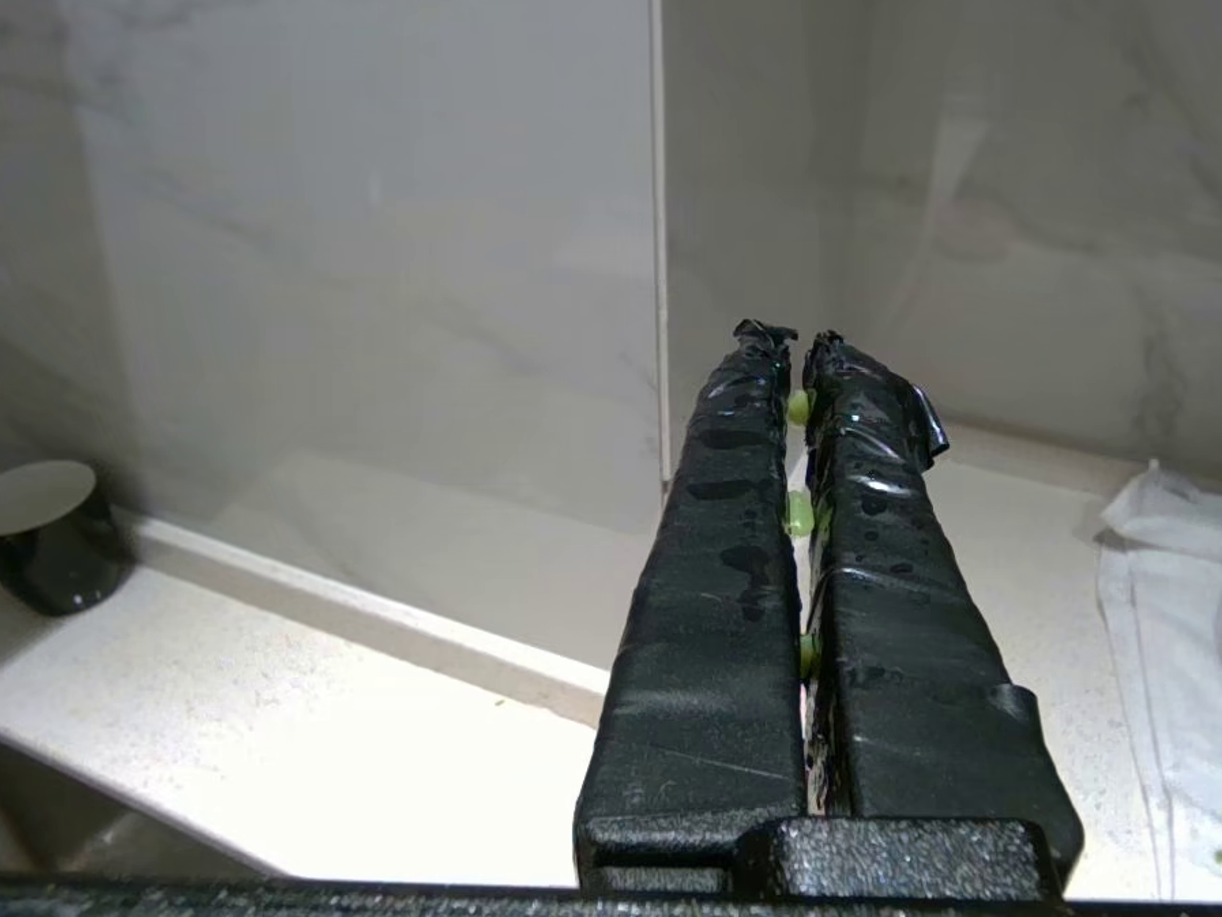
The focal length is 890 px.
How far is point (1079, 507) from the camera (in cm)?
80.3
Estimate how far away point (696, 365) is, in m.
0.493
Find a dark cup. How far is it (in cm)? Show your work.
Location: (32, 519)
Edge pixels: (12, 470), (73, 613)
Size in the image = √((73 − 12)² + (613 − 470)²) = 155 px
True size ≈ 11.6 cm
Distance = focal length × true size / size in the image = 890 × 11.6 / 155 = 66.6 cm
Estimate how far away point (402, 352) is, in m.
0.509
